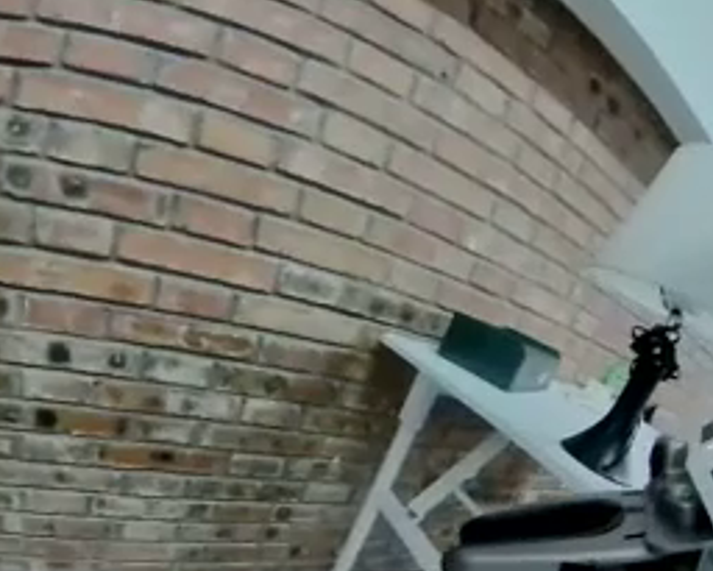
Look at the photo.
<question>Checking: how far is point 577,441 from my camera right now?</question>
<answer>45.0 cm</answer>
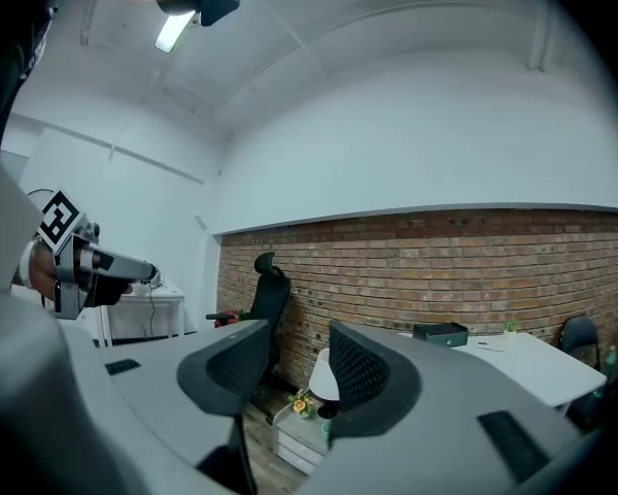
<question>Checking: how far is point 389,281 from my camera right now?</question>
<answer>86.1 cm</answer>
